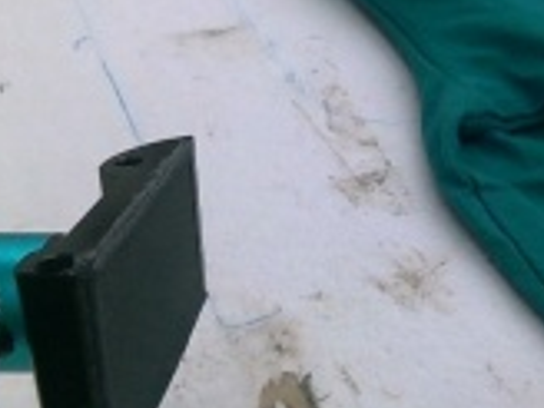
i need the depth for the surface at (71,353)
=> 3.0 inches
How far is the surface at (432,101) from me, looking through this camera?
=> 8.1 inches
For the surface at (190,8) and the surface at (94,227), how much farther from the camera is the first?
=> 7.7 inches
What's the straight distance from the surface at (187,386) over to the surface at (432,101)?
=> 4.3 inches
Compute the depth of the surface at (187,386) in camera coordinates.
=> 5.9 inches
